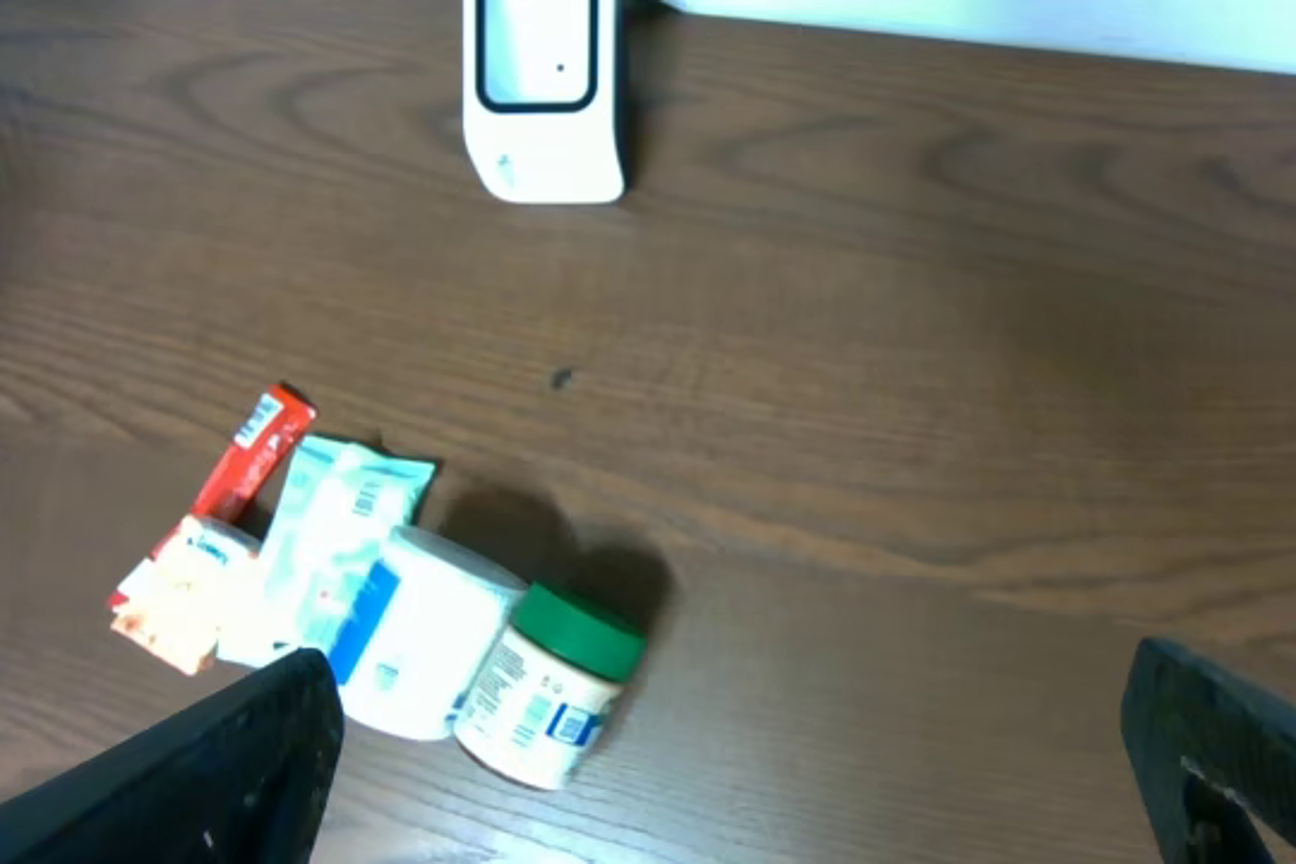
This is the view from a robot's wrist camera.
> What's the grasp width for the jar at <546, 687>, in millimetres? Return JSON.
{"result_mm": 64}
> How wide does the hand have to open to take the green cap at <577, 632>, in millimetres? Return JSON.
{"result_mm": 28}
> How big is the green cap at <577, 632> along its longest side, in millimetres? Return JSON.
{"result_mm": 65}
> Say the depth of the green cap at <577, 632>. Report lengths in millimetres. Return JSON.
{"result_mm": 372}
